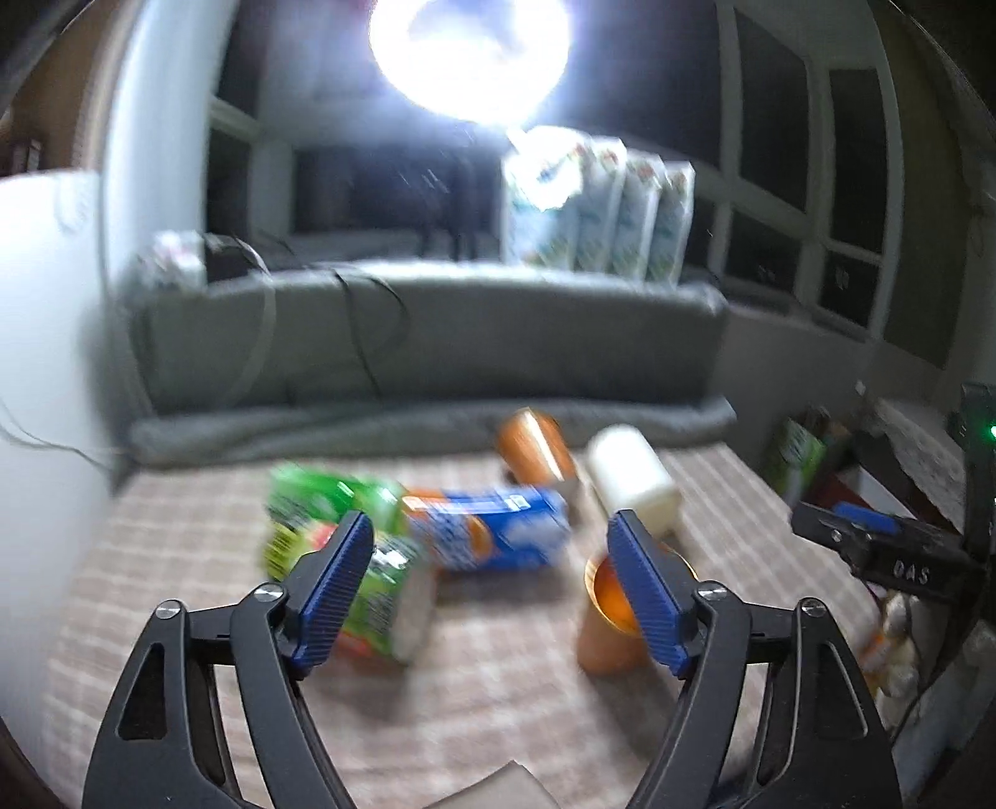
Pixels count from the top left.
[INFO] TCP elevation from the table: 165 millimetres
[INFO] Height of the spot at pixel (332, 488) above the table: 59 millimetres
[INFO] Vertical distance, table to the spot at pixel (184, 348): 129 millimetres
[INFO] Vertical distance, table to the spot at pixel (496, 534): 48 millimetres
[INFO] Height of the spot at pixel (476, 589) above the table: 0 millimetres
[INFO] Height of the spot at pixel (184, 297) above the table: 192 millimetres
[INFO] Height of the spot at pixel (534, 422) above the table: 65 millimetres
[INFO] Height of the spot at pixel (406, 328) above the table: 135 millimetres
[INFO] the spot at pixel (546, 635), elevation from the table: 0 millimetres
